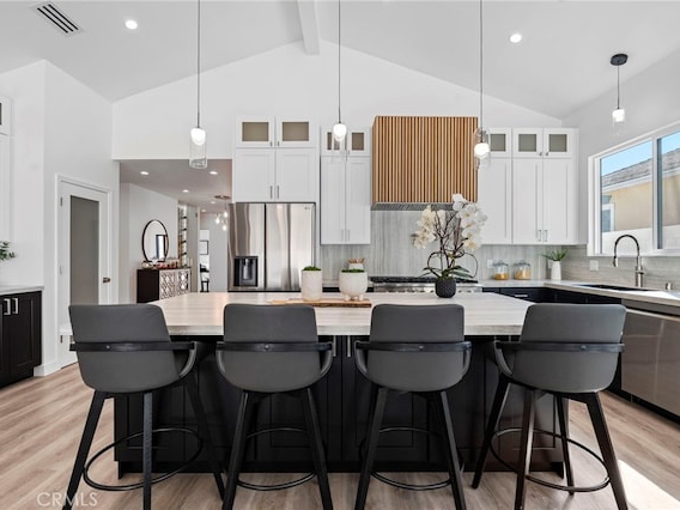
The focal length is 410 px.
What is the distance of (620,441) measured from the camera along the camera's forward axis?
2539 millimetres

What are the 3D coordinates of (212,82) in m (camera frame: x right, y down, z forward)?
(-1.56, -2.11, 4.95)

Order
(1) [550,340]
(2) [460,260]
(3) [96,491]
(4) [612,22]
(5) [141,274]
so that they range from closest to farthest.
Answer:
(1) [550,340]
(3) [96,491]
(4) [612,22]
(2) [460,260]
(5) [141,274]

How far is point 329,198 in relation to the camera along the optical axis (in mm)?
4571

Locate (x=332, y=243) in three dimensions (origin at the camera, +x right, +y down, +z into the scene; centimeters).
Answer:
(-9, -13, 461)

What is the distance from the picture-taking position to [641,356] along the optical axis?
9.77 feet

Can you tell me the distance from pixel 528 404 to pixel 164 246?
26.0 ft

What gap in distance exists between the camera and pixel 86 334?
163 centimetres

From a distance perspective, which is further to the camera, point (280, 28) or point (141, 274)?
point (141, 274)

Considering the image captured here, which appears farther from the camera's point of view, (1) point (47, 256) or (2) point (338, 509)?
(1) point (47, 256)

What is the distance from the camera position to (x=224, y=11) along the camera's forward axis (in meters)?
4.00

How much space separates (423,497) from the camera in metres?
1.95

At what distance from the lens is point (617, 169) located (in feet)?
13.5

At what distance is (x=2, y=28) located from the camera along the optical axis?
3.45m

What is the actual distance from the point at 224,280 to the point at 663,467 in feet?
32.7

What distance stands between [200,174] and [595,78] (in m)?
5.07

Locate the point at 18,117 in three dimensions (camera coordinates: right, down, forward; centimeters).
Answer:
(-310, -132, 392)

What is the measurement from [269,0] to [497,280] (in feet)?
12.8

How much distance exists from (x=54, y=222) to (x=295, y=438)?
3503 millimetres

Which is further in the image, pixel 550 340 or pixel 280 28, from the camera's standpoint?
pixel 280 28

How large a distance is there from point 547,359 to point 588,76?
3.48m

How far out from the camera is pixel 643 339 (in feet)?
9.68

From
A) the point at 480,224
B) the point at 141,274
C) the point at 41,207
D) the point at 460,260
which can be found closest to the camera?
the point at 480,224
